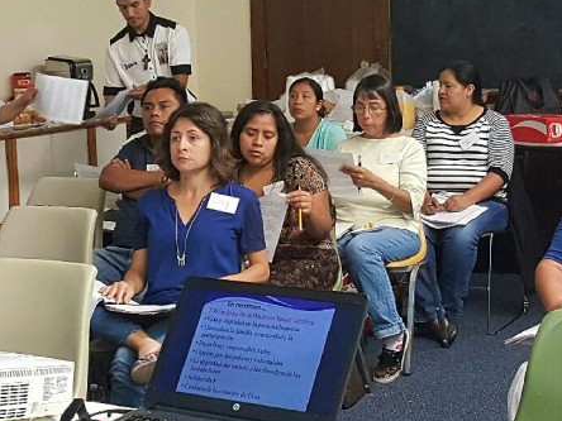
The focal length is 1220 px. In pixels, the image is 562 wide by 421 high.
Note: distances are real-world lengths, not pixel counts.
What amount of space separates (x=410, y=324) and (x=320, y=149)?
0.88 metres

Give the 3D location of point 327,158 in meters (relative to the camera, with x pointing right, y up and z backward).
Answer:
(0.19, 0.21, -4.97)

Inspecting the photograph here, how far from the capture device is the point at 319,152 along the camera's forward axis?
16.5 ft

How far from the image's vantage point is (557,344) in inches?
104

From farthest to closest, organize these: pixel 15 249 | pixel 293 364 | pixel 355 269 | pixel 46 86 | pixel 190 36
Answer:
1. pixel 190 36
2. pixel 46 86
3. pixel 355 269
4. pixel 15 249
5. pixel 293 364

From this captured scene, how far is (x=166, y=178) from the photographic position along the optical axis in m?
4.31

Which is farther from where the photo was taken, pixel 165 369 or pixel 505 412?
pixel 505 412

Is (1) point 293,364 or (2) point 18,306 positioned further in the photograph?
(2) point 18,306

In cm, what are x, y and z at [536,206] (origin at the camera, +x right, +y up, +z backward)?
(133, 2, -638)

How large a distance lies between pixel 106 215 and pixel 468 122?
174cm

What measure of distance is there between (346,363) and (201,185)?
1.84m

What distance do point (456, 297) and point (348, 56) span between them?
328 cm

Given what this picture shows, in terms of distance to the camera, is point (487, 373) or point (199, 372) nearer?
point (199, 372)

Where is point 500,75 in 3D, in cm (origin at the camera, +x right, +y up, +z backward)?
(142, 88, -795)

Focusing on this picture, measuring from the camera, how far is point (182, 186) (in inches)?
153

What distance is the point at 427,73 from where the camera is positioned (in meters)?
8.22

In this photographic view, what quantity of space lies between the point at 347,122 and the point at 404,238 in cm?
186

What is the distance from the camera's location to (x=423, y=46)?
8.22 metres

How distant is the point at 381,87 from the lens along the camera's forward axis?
5.29 metres

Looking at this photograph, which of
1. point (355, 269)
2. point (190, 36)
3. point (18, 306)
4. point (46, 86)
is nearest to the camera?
point (18, 306)

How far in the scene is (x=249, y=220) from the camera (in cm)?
379

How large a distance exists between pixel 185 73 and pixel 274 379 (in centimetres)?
490

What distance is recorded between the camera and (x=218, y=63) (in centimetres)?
909
